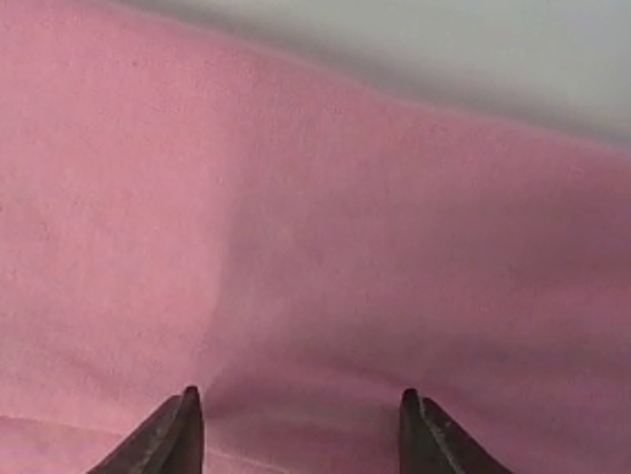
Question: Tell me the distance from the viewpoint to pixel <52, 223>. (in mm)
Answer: It's about 163 mm away.

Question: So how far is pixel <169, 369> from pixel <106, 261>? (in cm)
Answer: They're about 2.3 cm apart.

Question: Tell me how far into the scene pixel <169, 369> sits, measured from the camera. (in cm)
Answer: Depth: 16.0 cm.

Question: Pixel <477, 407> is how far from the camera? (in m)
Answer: I'd estimate 0.148 m.

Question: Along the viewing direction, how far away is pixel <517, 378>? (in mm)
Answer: Looks like 145 mm.

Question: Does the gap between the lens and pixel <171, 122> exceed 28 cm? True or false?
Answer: False.

